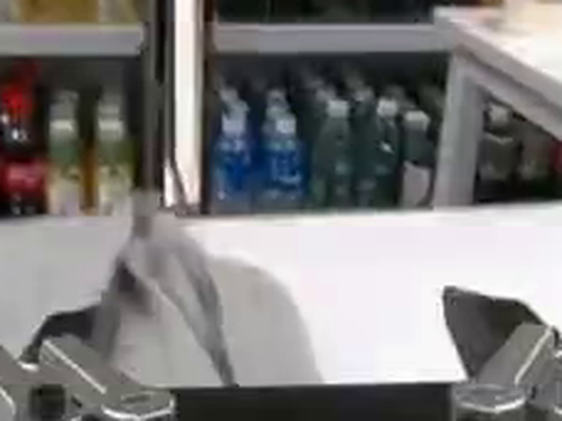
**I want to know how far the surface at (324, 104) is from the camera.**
126.3 centimetres from the camera.

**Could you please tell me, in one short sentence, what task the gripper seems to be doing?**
It seems to be handling a piece of grey fabric on a white surface.

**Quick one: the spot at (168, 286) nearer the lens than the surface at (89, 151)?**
yep

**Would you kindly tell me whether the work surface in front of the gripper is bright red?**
No, it is white.

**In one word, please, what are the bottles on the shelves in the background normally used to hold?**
Drinks

